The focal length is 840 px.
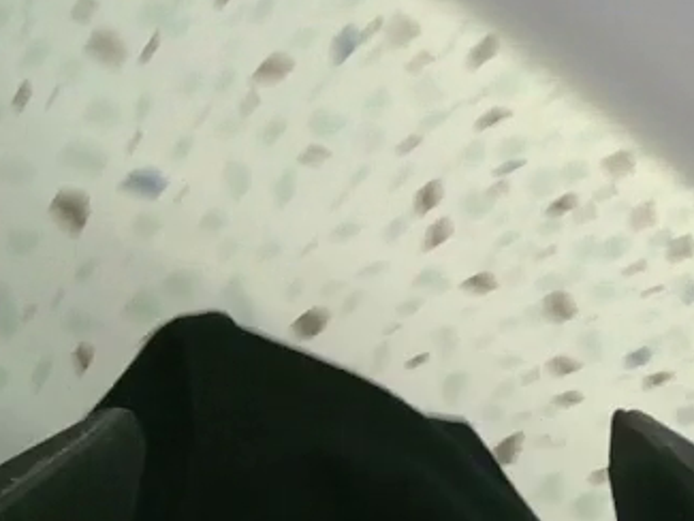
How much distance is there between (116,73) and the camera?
432 mm

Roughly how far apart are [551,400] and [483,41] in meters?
0.239

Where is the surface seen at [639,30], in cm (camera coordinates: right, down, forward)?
(19.9, -15.6, 55.7)

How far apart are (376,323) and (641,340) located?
0.665 feet

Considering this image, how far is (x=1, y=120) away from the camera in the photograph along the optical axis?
1.319ft

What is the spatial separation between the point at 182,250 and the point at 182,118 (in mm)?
71

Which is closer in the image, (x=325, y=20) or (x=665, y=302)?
(x=325, y=20)

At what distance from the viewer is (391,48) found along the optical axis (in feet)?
1.688

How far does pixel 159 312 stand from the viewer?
41.0cm

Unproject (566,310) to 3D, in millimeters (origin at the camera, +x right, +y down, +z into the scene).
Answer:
(141, 32, 525)

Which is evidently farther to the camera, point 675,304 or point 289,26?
point 675,304

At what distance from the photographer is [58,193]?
404 millimetres

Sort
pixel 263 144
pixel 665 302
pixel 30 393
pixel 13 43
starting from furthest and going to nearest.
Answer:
1. pixel 665 302
2. pixel 263 144
3. pixel 13 43
4. pixel 30 393

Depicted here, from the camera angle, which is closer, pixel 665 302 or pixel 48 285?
pixel 48 285

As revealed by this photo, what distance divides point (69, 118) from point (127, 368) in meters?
0.125

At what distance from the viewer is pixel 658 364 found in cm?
54.8

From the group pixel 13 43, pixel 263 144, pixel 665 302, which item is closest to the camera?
pixel 13 43

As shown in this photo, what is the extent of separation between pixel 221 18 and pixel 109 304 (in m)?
0.172

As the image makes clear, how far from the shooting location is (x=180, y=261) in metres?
0.421

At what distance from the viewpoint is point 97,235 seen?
16.02 inches

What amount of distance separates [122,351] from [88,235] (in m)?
0.057

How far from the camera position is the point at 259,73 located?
1.540 ft

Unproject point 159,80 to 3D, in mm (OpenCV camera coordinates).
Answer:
(-96, -93, 442)
